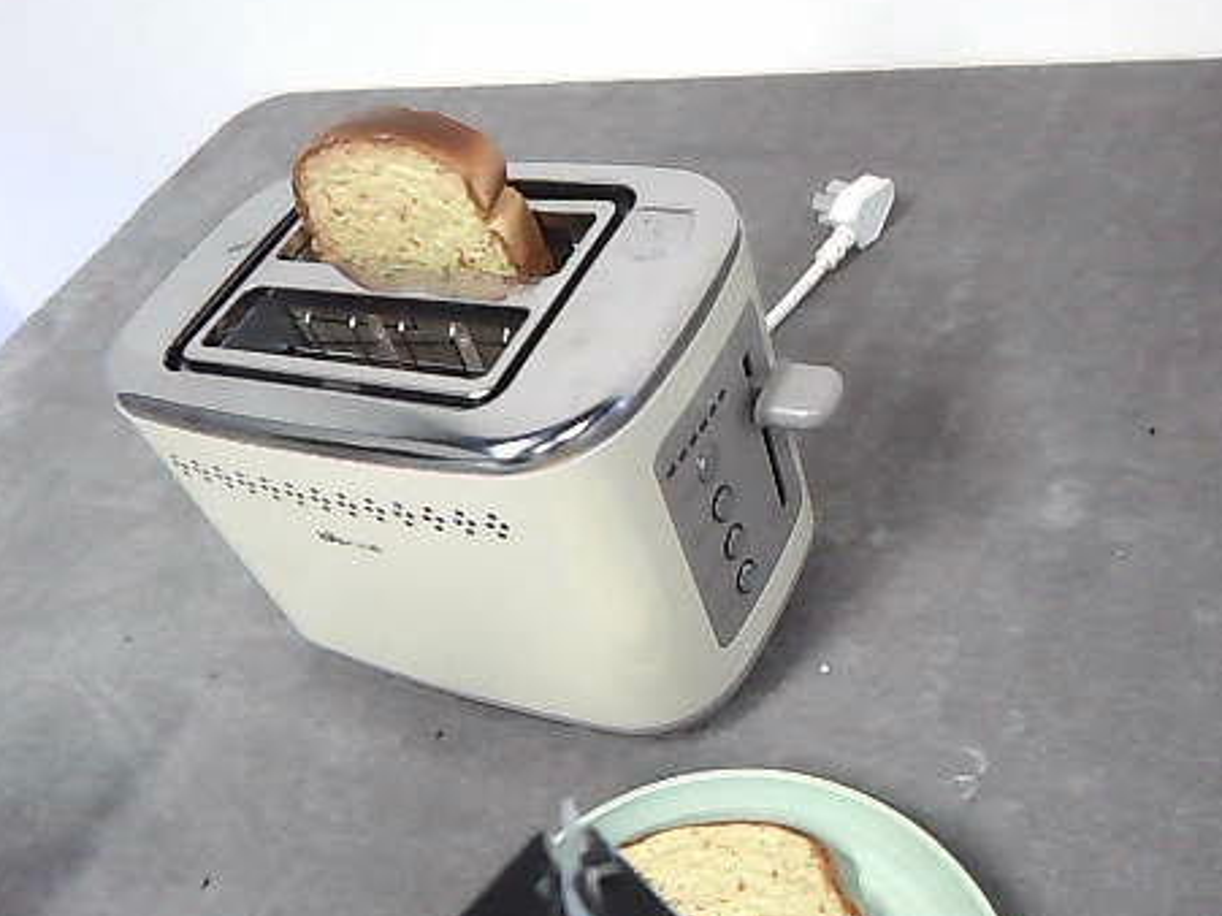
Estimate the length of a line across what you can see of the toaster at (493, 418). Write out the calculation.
True span ~ 28.5 cm
Edge pixels: (118, 342), (806, 483)
Apparent span = sqrt((806 - 118)**2 + (483 - 342)**2) = 702 px
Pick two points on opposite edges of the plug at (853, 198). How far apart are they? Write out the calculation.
True span ~ 3.8 cm
Edge pixels: (830, 181), (884, 221)
Apparent span = sqrt((884 - 830)**2 + (221 - 181)**2) = 67 px
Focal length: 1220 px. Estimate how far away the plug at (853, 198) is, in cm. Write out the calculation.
Distance = focal length * true span / apparent span = 1220 * 3.8 / 67 = 69.2 cm
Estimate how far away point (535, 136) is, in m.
0.875
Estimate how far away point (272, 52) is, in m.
1.034
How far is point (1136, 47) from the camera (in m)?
0.702
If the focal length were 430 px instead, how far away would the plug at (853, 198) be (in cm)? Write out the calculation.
Distance = focal length * true span / apparent span = 430 * 3.8 / 67 = 24.4 cm
